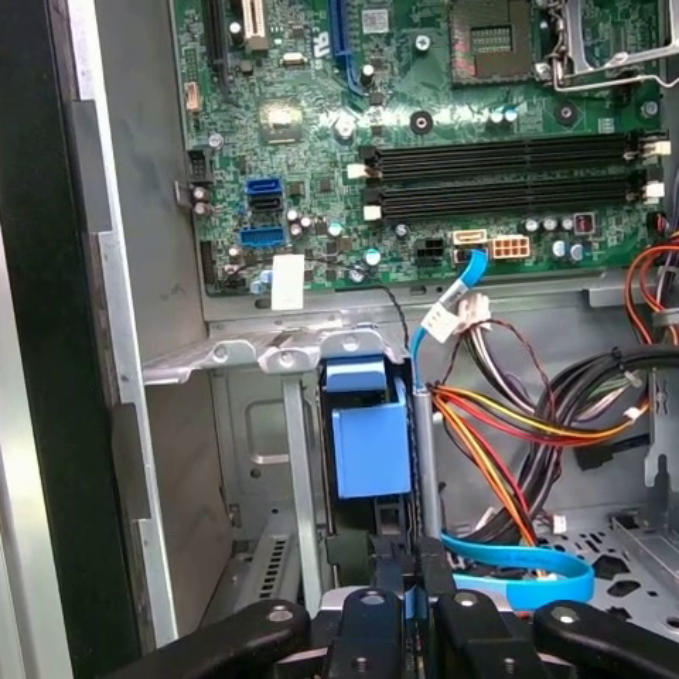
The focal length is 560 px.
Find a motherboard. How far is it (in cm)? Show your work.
Location: (379, 140)
Opposite edges: (186, 149), (658, 119)
Apparent size = √((658 - 186)² + (149 - 119)²) = 473 px
Real size ≈ 24.6 cm
Depth = focal length · real size / apparent size = 560 · 24.6 / 473 = 29.1 cm
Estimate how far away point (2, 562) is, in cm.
32.8
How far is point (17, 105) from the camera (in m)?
0.13
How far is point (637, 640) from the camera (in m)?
0.09
